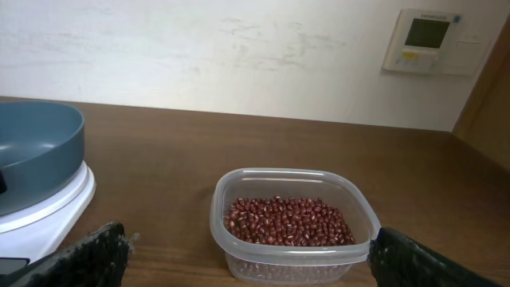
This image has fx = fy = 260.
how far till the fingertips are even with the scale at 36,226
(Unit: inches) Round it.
5 in.
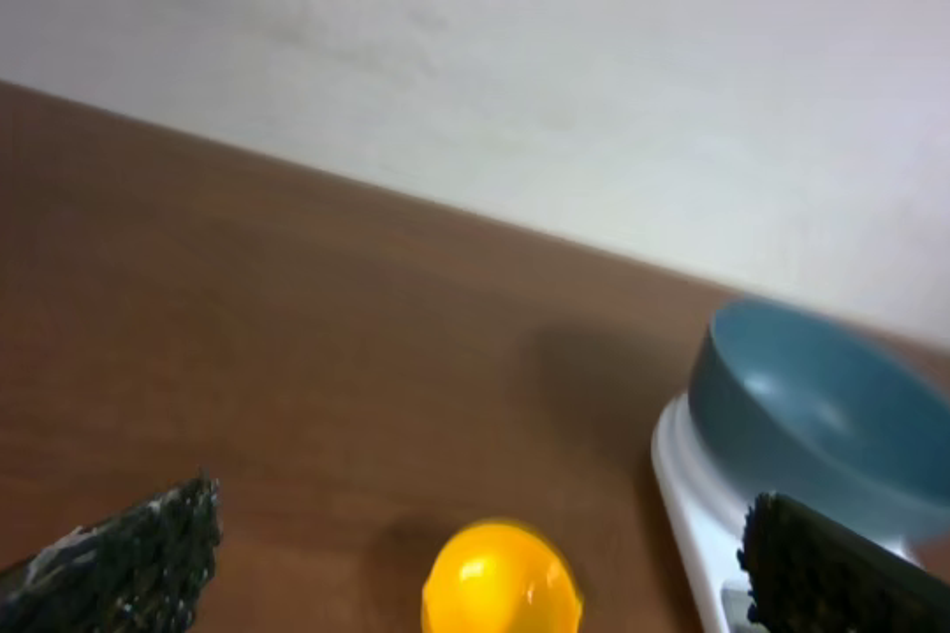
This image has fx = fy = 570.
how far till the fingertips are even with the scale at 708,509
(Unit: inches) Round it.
7 in.
